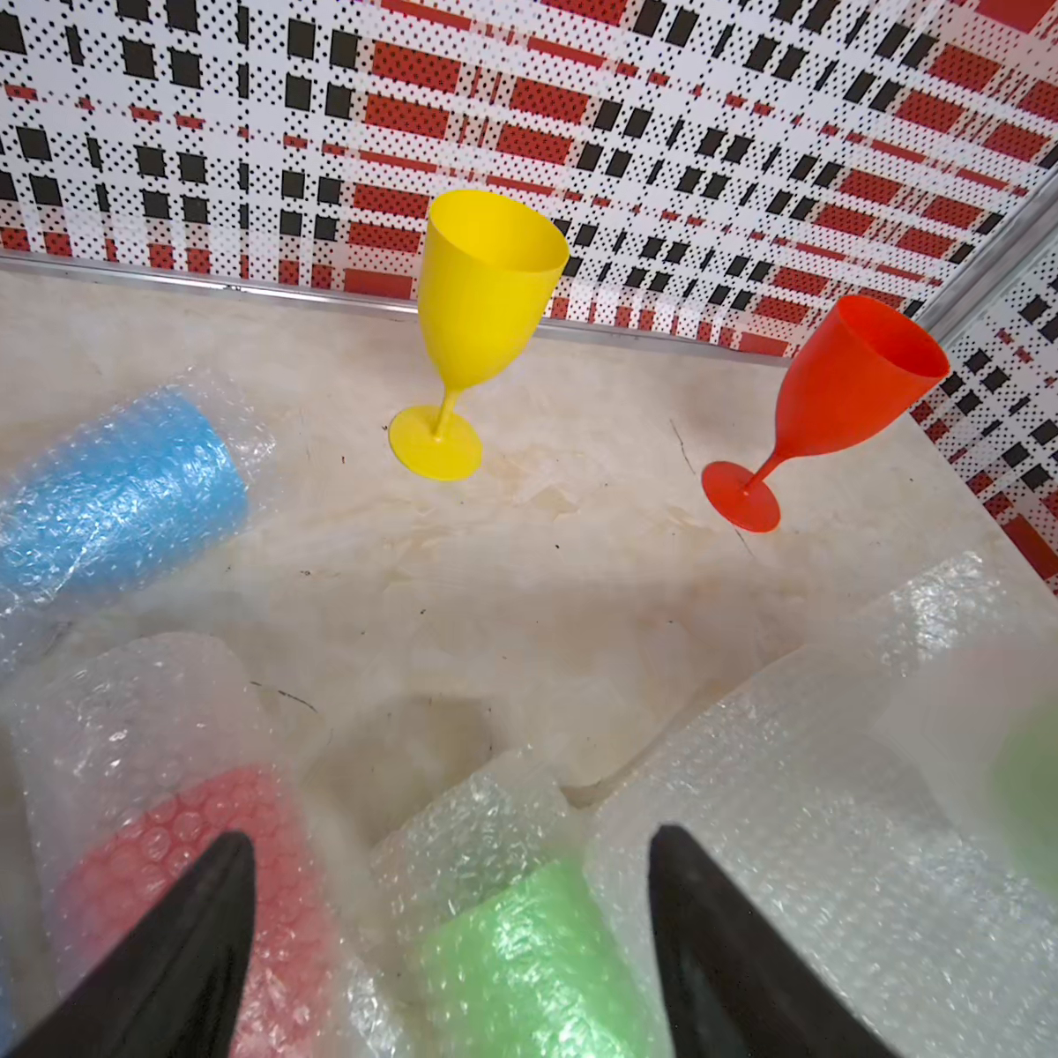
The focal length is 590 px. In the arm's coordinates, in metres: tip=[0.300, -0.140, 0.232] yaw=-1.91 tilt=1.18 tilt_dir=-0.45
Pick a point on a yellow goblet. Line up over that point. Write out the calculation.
Yellow goblet: at (465, 277)
Where the gripper would land: (334, 964)
Offset right in the image ≈ 0.027 m
Offset up in the image ≈ 0.286 m
Image right, in the arm's axes = (cos(yaw), sin(yaw)) = (cos(-1.91), sin(-1.91)) = (-0.333, -0.943)
Image up, in the arm's axes = (-sin(yaw), cos(yaw)) = (0.943, -0.333)
Move = offset right × image right + offset up × image up = 0.027 × (-0.333, -0.943) + 0.286 × (0.943, -0.333) = (0.261, -0.121) m
Target = tip + move = (0.300, -0.140) + (0.261, -0.121) = (0.561, -0.261) m
Distance to move = √(0.261² + (-0.121)²) = 0.288 m
Lined up before moving (within 0.02 m)? 0.288 ≥ 0.02, so no
